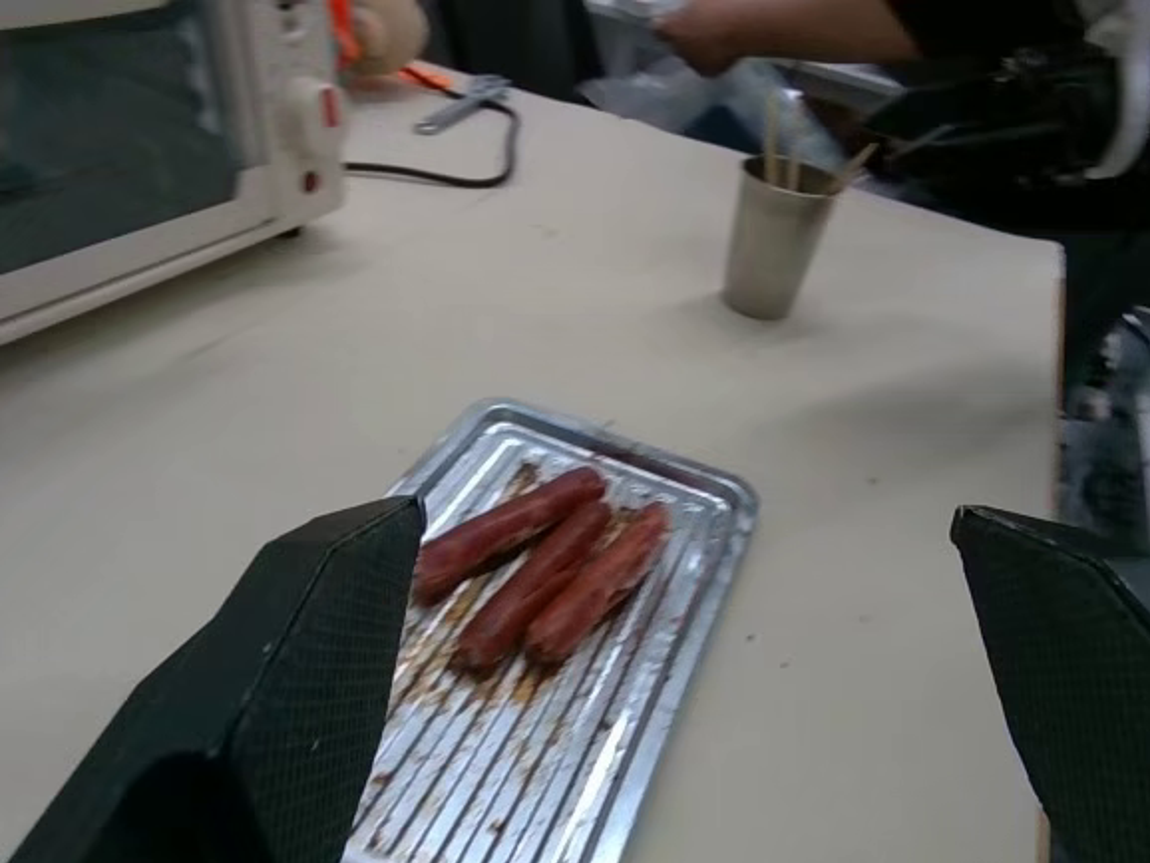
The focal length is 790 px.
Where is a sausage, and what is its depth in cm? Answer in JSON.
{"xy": [492, 635], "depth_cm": 25.6}
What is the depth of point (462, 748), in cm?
23.2
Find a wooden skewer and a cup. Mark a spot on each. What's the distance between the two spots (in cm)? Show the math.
Wooden skewer: pixel (838, 187), depth ~ 43.8 cm
Cup: pixel (780, 219), depth ~ 44.4 cm
Offset across the image ~ 3.5 cm
Depth offset = 44.4 - 43.8 = 0.6 cm
Distance = sqrt(offset across the image**2 + depth offset**2) = sqrt(3.5**2 + 0.6**2) = 3.6 cm
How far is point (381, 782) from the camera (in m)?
0.220
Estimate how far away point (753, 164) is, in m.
0.478
